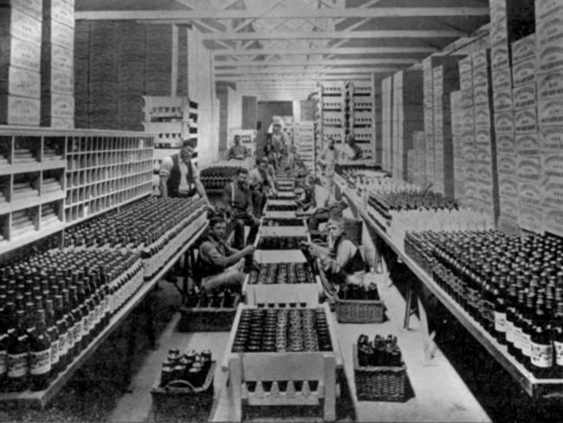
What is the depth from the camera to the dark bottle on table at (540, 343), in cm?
278.9
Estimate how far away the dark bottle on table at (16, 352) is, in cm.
275.8
